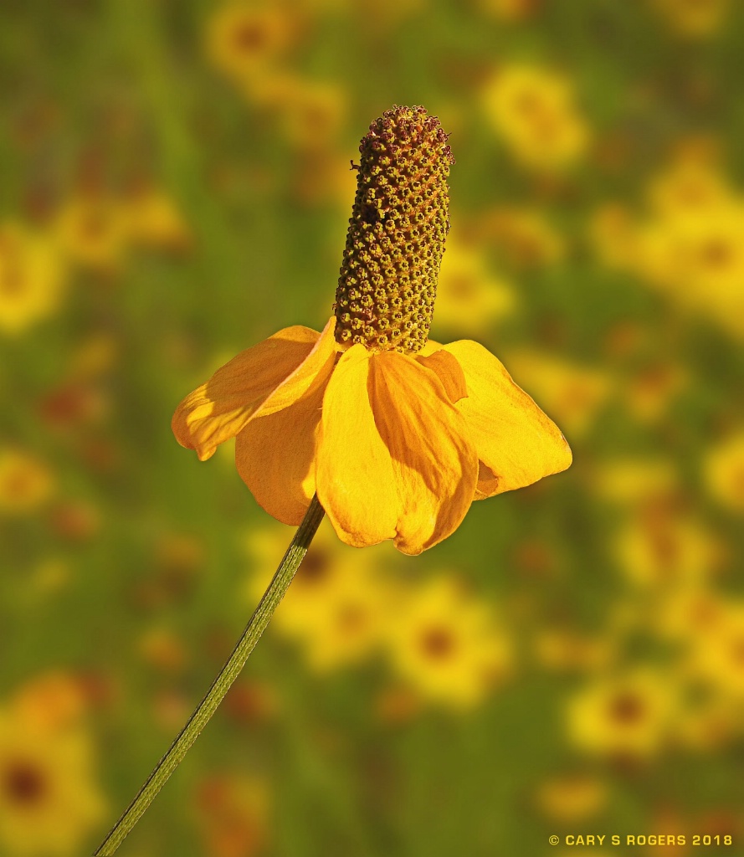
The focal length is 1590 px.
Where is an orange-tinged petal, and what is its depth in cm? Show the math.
Pixel: (422, 449)
Edges: (401, 355), (442, 538)
Size in pixels = √((442 - 401)² + (538 - 355)²) = 188 px
Physical size ≈ 1.9 cm
Depth = focal length · physical size / size in pixels = 1590 · 1.9 / 188 = 16.1 cm
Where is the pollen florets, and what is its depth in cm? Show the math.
Pixel: (395, 234)
Edges: (378, 349), (414, 107)
Size in pixels = √((414 - 378)² + (349 - 107)²) = 245 px
Physical size ≈ 2.5 cm
Depth = focal length · physical size / size in pixels = 1590 · 2.5 / 245 = 16.2 cm
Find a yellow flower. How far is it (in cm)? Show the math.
Pixel: (378, 378)
Edges: (357, 546), (413, 110)
Size in pixels = √((413 - 357)² + (546 - 110)²) = 440 px
Physical size ≈ 4.6 cm
Depth = focal length · physical size / size in pixels = 1590 · 4.6 / 440 = 16.6 cm
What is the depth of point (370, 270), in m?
0.17
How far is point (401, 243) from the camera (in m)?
0.16
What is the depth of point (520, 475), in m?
0.16
